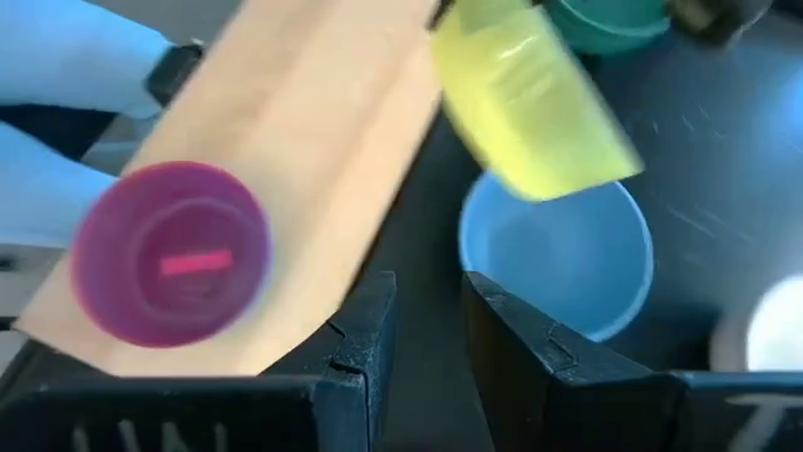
Say how far the tool tip is from the teal bowl at <617, 33>. Roughly is fine. Answer in a sentence. -> The gap from the gripper tips to the teal bowl at <617, 33> is around 38 centimetres.
Say how far the tool tip is from the small round magenta plastic bowl at <171, 250>. Roughly is fine. Answer in a sentence. -> The gap from the gripper tips to the small round magenta plastic bowl at <171, 250> is around 25 centimetres.
